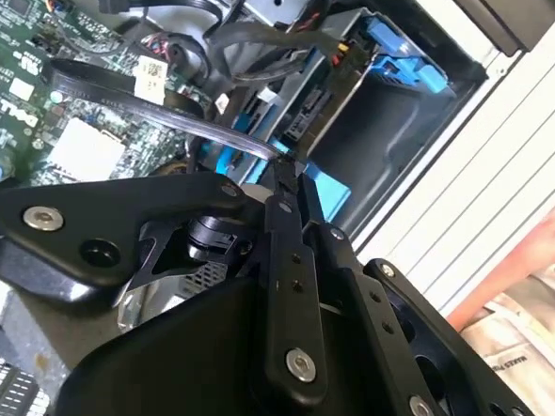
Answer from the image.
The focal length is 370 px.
- If you measured from the camera, how much farther would the spot at (514, 291) be than the spot at (114, 130) in m? Answer in a sentence.
- The depth gap between the spot at (114, 130) and the farther spot at (514, 291) is 0.286 metres.
- If you measured from the camera, how much farther would the spot at (546, 8) be than the spot at (226, 238) in m? Answer in a sentence.
- The depth gap between the spot at (226, 238) and the farther spot at (546, 8) is 0.058 metres.
- If you measured from the camera, how much farther would the spot at (492, 226) be than the spot at (340, 131) in m? Answer in a sentence.
- The depth gap between the spot at (340, 131) and the farther spot at (492, 226) is 0.141 metres.
